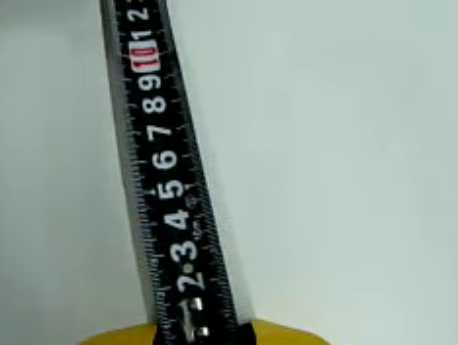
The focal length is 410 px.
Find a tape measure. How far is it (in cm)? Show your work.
Position in the image: (167, 189)
Endpoints: (122, 150), (194, 133)
Span in pixels = sqrt((194 - 122)^2 + (150 - 133)^2) = 74 px
True span ≈ 2.3 cm
Depth = focal length * true span / span in pixels = 410 * 2.3 / 74 = 12.7 cm
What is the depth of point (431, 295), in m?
0.13
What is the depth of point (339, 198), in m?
0.14
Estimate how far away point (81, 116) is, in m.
0.15
